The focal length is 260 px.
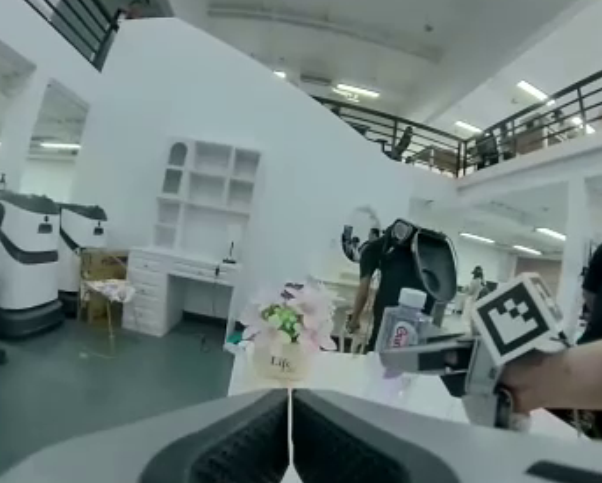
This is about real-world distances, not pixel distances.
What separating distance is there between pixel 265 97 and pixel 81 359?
3.04 meters

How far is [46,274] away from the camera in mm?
1630

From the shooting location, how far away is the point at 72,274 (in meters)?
1.99

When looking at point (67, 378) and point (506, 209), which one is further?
point (506, 209)

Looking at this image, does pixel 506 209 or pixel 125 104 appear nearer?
pixel 125 104

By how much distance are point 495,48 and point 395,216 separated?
4.12 metres

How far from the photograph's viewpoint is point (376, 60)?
19.219ft

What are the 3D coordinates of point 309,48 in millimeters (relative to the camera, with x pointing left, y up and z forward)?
(-259, 4873, 5908)

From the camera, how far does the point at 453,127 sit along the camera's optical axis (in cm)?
693.1

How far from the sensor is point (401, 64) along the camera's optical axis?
5752mm

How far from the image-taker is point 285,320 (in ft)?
1.45

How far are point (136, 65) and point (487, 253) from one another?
826.2cm

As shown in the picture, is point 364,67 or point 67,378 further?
point 364,67

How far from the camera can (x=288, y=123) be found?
9.212 feet

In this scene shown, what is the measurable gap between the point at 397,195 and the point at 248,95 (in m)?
2.04

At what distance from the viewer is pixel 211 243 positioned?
260.3cm

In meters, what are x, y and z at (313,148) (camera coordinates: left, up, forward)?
(-0.139, 1.026, 2.844)
